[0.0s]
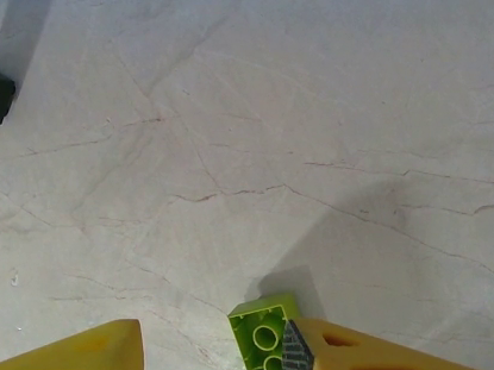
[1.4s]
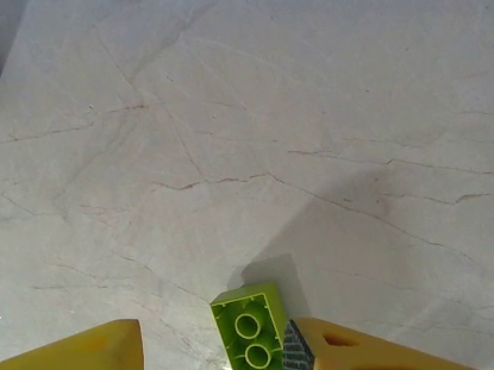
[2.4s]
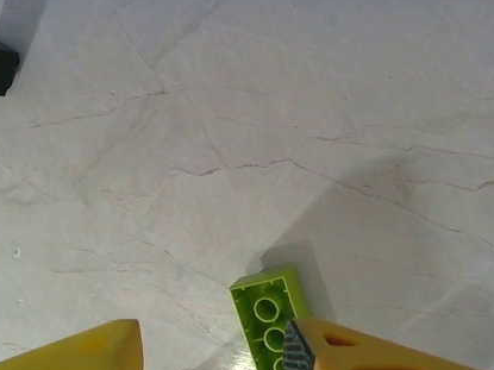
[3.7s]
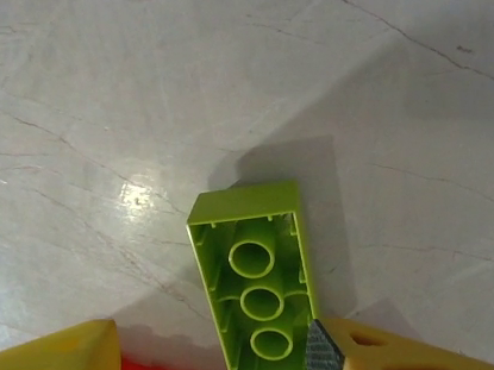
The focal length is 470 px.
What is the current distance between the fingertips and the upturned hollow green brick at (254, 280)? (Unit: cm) 5.0 cm.
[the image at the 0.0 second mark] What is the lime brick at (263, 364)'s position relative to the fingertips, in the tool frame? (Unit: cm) Right by 2.8 cm, down by 12.5 cm, forward by 10.3 cm.
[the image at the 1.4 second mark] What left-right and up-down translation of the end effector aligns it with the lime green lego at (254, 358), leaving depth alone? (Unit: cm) Right by 2.2 cm, down by 12.0 cm.
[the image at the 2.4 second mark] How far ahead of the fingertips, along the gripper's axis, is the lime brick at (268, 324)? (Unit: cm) 11.6 cm.
